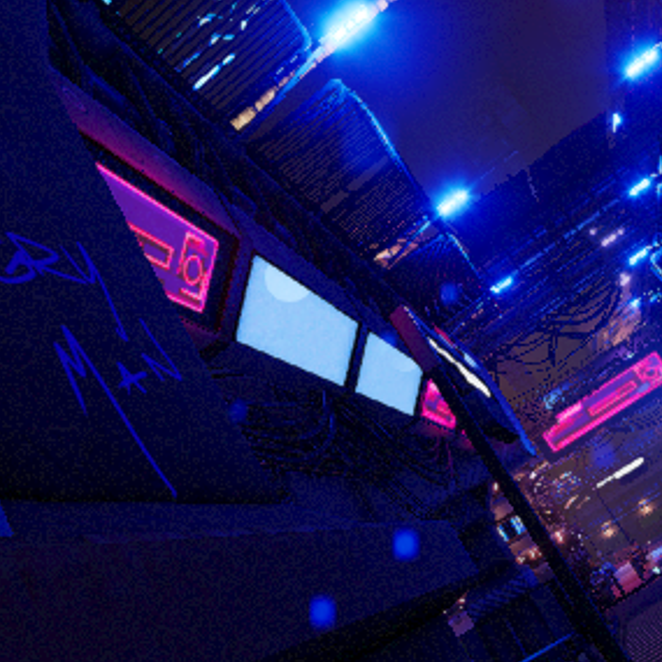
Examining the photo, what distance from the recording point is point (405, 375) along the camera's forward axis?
18.7 meters

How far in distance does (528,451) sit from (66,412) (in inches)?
1077

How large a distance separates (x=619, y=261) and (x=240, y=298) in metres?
30.3

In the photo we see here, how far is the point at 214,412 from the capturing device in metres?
4.72

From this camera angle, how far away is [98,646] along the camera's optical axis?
5.06 feet

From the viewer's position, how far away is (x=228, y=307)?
1099 centimetres

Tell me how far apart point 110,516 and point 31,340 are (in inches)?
43.2

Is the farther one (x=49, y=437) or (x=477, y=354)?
(x=477, y=354)

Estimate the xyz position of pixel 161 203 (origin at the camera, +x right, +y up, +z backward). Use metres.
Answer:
(-2.01, 1.47, -9.53)

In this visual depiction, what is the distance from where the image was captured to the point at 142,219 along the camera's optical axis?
927 centimetres

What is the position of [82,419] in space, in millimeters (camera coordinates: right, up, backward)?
(-1110, -423, -3445)

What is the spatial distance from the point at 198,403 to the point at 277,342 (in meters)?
7.98

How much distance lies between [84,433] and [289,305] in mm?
9428

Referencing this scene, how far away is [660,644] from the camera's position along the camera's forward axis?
19295 mm

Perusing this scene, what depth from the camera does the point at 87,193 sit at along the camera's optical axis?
17.4 ft

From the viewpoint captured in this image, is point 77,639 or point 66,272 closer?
point 77,639

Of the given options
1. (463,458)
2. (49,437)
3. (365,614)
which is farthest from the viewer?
(463,458)

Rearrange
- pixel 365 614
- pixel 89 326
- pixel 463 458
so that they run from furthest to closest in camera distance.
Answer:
1. pixel 463 458
2. pixel 89 326
3. pixel 365 614

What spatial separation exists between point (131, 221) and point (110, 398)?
566cm

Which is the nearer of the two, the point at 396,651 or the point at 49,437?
the point at 49,437

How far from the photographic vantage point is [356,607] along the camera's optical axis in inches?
108

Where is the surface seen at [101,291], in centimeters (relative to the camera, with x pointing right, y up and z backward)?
(-131, 19, -449)

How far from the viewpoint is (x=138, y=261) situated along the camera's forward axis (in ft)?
17.4
